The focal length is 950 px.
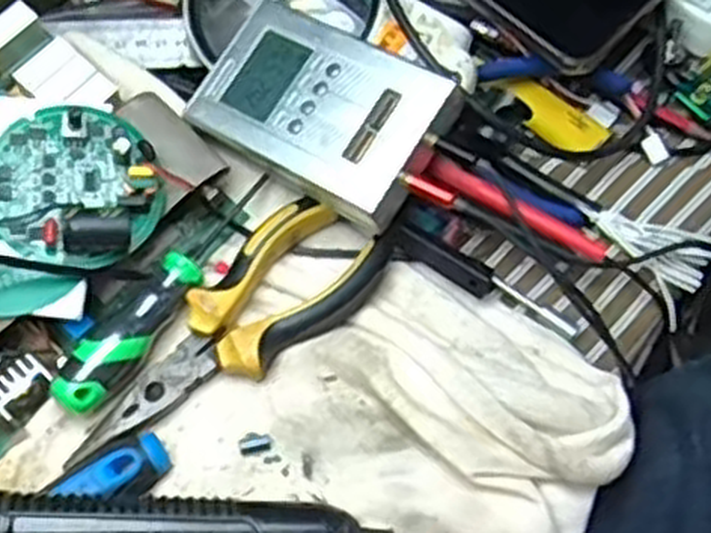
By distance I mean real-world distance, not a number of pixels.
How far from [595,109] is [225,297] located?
0.701 ft

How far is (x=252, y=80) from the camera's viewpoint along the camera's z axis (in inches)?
16.42

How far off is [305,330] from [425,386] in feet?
0.181

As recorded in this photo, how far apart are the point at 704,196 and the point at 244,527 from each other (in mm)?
285

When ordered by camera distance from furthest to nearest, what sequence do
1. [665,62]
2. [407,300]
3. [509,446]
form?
[665,62]
[407,300]
[509,446]

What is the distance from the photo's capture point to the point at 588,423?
391mm

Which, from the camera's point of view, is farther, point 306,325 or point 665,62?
point 665,62

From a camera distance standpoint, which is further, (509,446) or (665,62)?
(665,62)

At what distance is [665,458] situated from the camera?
0.412m

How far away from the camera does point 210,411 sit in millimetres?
399

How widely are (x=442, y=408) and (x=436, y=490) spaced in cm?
3.3

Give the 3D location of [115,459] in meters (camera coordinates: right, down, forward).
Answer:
(-0.096, 0.077, 0.375)

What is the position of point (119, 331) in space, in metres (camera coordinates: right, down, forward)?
(-0.098, 0.027, 0.390)

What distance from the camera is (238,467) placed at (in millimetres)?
389

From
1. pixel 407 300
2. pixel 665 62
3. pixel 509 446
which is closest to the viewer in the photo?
pixel 509 446

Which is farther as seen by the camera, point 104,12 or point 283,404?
point 104,12

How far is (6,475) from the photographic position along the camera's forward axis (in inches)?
15.04

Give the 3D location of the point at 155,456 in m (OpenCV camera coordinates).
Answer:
(-0.080, 0.076, 0.379)

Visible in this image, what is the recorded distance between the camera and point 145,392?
392 mm

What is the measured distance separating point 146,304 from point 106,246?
0.030 meters

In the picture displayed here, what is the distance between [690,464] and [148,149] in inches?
10.38

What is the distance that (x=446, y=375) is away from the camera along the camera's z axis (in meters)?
0.391

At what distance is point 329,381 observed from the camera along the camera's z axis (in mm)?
398
